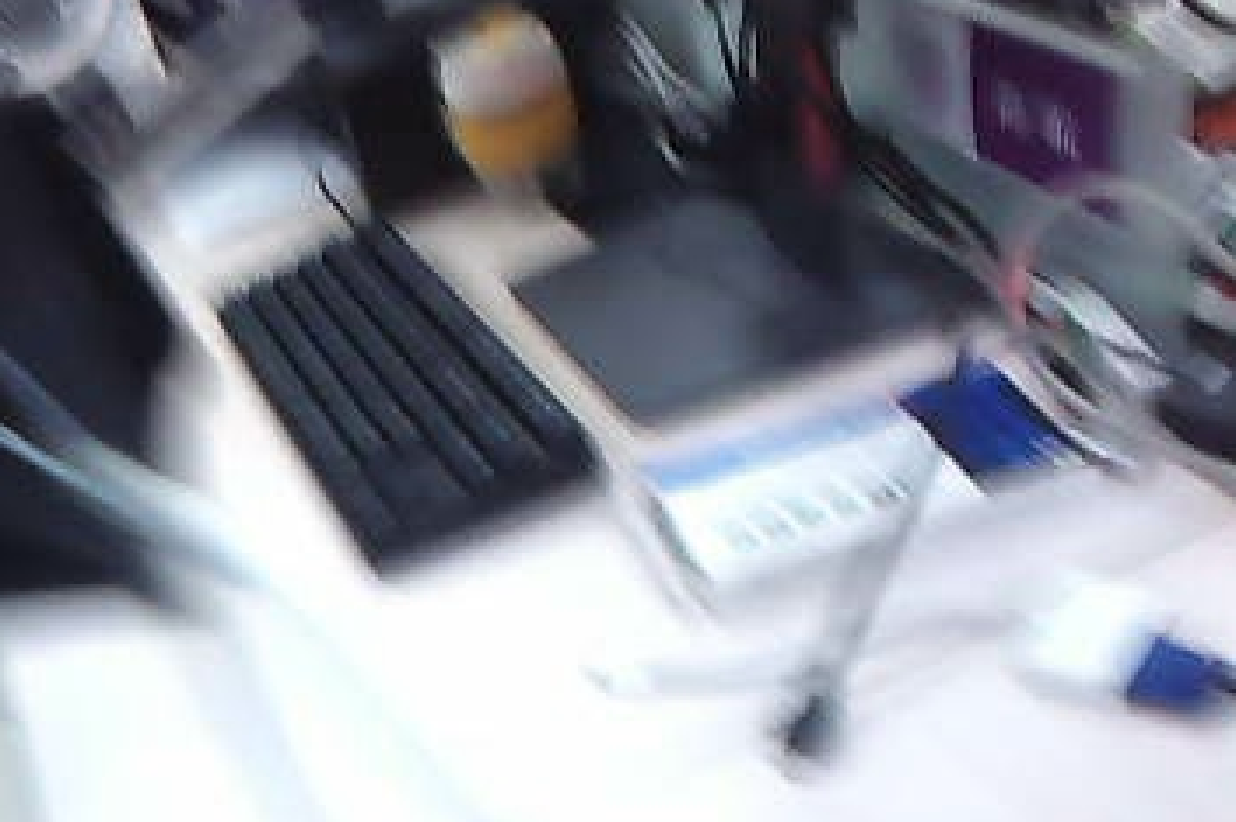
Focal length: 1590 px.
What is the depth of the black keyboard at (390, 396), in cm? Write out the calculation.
Physical size: about 13.8 cm
Opposite edges: (299, 452), (496, 333)
Apparent size = sqrt((496 - 299)^2 + (452 - 333)^2) = 230 px
Distance from the camera = focal length * physical size / apparent size = 1590 * 13.8 / 230 = 95.4 cm
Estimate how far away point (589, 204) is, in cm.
110.9
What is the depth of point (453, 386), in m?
0.905
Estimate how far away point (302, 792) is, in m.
0.724
